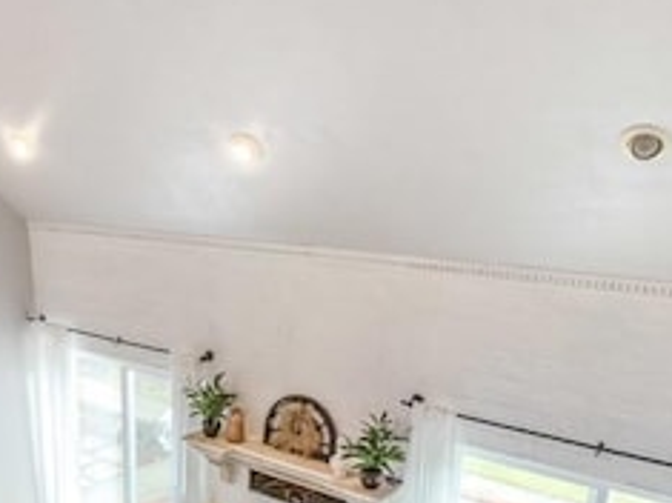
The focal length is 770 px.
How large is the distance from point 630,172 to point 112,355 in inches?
163

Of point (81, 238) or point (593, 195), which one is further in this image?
point (81, 238)

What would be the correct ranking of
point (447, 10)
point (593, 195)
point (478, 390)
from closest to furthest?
point (447, 10), point (593, 195), point (478, 390)

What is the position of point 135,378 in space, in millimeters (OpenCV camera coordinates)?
(-1710, 1083, 6230)

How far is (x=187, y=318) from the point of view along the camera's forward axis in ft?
18.2

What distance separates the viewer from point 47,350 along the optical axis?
6.21 meters

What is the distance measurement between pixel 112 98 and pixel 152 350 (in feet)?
7.50

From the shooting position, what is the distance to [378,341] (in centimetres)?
475

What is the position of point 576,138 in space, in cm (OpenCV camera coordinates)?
(91, -41, 330)

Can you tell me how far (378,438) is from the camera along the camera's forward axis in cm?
462

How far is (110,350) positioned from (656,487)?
4.01 metres

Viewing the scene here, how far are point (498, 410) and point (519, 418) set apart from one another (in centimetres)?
12

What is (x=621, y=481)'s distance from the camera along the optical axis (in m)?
4.09

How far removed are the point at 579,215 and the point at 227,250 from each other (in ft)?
7.95

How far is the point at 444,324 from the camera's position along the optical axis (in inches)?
178

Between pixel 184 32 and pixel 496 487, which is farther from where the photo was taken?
pixel 496 487

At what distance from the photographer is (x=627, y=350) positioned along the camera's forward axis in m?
4.02

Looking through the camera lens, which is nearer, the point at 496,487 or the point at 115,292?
the point at 496,487

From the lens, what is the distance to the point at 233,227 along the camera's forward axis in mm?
4997

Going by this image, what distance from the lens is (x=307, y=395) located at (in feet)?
16.5

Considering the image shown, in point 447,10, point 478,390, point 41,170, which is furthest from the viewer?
point 41,170

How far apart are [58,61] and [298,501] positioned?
311 centimetres

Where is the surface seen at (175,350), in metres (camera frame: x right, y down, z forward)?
(-1.21, 0.74, 5.54)
